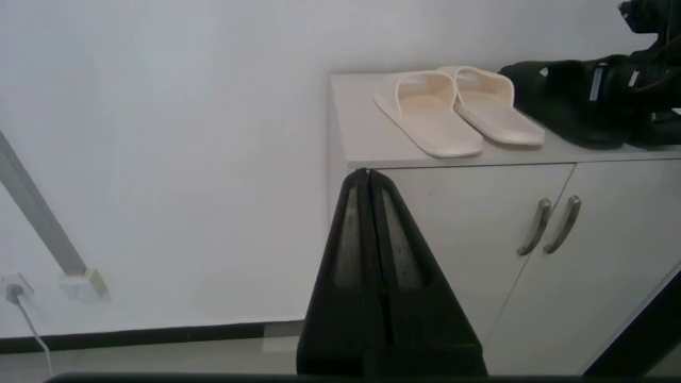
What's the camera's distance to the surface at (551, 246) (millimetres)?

Its depth is about 400 millimetres.

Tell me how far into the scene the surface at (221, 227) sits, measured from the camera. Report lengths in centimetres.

Roughly 64.7 centimetres from the viewpoint.

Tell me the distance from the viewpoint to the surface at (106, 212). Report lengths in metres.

Approximately 0.600 metres.

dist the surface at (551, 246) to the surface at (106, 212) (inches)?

I get 27.1 inches.

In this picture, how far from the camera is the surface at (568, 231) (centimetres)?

38.0 centimetres or so.

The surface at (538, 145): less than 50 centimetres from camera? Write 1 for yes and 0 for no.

1

